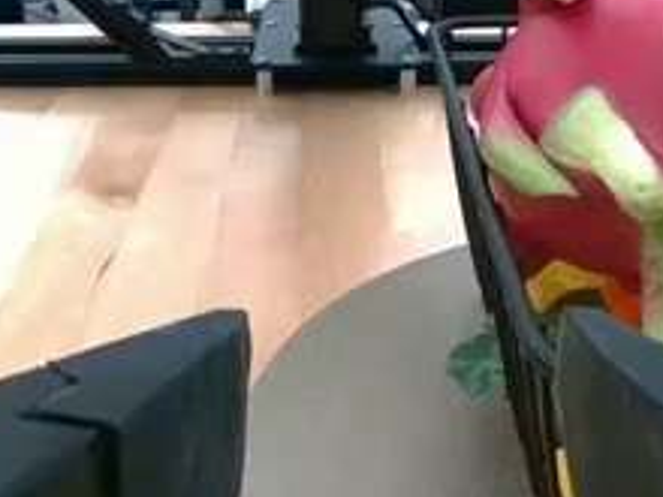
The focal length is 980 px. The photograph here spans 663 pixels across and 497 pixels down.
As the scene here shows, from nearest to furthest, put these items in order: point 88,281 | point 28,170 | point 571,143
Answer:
point 571,143 < point 88,281 < point 28,170

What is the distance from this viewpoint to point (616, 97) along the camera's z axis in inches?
9.83

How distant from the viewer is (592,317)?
0.344ft

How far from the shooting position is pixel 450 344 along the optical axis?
0.416 meters

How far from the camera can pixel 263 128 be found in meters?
0.658

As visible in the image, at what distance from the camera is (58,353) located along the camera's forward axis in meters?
0.409

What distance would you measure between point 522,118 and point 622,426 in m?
0.181

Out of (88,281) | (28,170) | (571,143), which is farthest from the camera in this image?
(28,170)

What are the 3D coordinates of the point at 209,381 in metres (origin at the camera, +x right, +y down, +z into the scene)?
(-0.011, 0.012, 0.089)

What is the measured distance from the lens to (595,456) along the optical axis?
9.6 centimetres

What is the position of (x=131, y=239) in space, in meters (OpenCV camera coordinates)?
(-0.104, -0.005, 0.507)

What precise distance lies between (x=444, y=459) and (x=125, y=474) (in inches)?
11.48

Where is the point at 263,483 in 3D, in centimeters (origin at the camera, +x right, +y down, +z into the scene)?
(-2.3, 8.0, 33.7)

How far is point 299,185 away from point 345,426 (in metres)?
0.228

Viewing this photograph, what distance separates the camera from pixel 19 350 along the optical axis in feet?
1.352

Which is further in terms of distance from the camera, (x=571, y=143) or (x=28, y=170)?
(x=28, y=170)

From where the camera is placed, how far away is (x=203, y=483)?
0.075 metres

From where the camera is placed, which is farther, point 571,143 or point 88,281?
point 88,281

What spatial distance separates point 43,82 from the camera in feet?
2.421

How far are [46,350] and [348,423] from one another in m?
0.136

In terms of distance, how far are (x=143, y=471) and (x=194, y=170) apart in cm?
52.5

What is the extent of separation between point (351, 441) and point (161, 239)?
0.632ft
